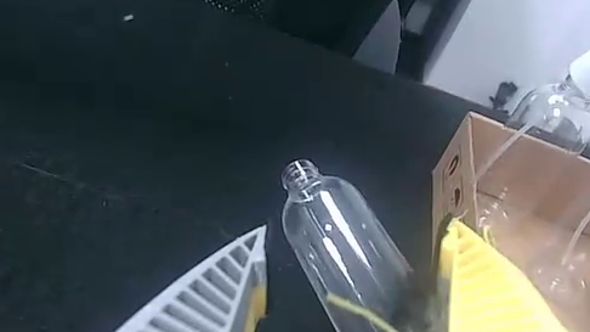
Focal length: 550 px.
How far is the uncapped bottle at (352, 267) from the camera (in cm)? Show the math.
Physical span ≈ 4.1 cm
Opposite edges: (314, 288), (395, 245)
Span in pixels = √((395 - 314)² + (288 - 245)²) = 92 px
Depth = focal length · physical span / span in pixels = 550 · 4.1 / 92 = 24.5 cm
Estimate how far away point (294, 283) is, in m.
0.261
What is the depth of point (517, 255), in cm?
32.1
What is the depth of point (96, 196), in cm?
26.0
